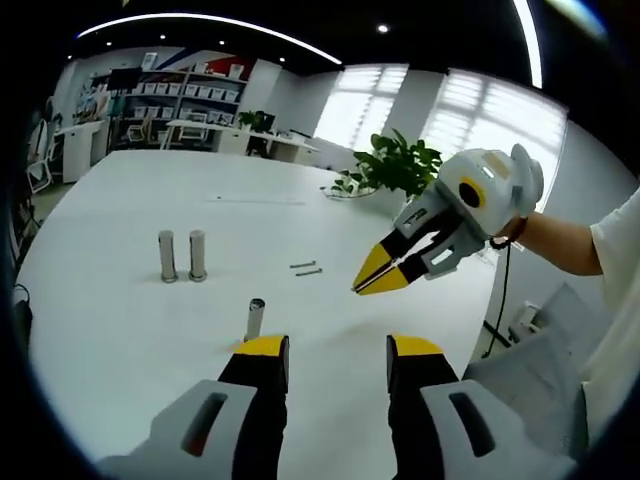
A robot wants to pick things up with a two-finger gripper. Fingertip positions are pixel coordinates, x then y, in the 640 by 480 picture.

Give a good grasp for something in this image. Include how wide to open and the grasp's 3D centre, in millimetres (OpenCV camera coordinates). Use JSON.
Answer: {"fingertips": [[152, 257], [182, 254]], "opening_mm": 41, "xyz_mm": [-201, 14, 195]}

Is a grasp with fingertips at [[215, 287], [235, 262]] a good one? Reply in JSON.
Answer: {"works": false, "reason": "misses"}

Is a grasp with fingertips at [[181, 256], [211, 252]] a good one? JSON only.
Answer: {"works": true}

